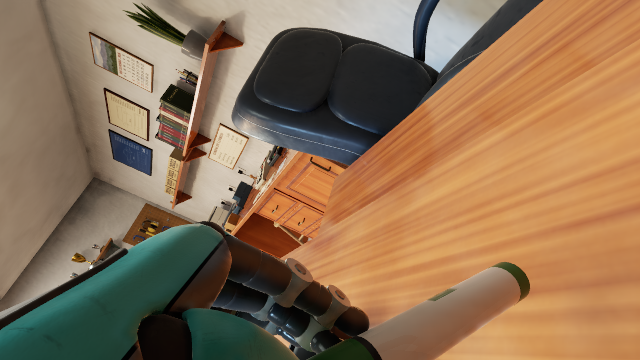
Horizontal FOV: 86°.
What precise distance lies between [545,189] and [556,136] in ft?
0.13

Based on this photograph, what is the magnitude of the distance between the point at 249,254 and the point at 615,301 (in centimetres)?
17.4

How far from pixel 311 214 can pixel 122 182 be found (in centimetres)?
331.3

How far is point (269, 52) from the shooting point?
106.8 centimetres

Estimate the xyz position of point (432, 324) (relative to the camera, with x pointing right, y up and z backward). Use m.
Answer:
(0.036, -0.046, -0.111)

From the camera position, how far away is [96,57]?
2518 millimetres

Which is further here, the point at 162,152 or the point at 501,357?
the point at 162,152

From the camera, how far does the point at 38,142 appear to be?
298.8 centimetres

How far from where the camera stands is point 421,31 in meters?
1.11

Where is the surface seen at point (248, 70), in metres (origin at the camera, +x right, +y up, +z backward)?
(-0.459, 0.703, -2.224)

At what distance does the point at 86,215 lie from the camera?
440.5 centimetres

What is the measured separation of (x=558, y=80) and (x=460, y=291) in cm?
33.4

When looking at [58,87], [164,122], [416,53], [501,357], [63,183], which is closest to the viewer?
[501,357]

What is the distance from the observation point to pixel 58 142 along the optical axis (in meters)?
3.31

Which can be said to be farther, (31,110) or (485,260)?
(31,110)

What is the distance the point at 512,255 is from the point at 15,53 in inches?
119.78

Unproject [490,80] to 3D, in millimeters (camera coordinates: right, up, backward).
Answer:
(233, 136, -473)

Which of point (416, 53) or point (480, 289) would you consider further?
point (416, 53)

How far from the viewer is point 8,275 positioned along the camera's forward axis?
3.65 meters

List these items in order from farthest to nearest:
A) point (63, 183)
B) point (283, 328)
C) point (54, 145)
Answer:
point (63, 183) > point (54, 145) > point (283, 328)

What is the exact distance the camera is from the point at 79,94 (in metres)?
3.02

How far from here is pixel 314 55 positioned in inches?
40.54

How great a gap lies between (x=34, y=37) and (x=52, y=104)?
735 millimetres
